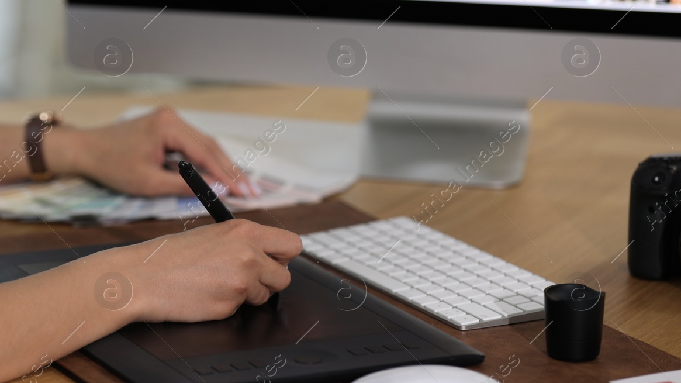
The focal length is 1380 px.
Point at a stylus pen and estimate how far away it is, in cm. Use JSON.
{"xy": [211, 205], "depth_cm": 105.9}
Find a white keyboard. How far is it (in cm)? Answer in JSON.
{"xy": [432, 272], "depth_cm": 107.1}
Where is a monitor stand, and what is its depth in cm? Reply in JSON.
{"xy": [445, 141], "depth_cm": 142.4}
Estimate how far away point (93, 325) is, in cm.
92.7
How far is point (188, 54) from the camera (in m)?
1.428
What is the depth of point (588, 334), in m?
0.928
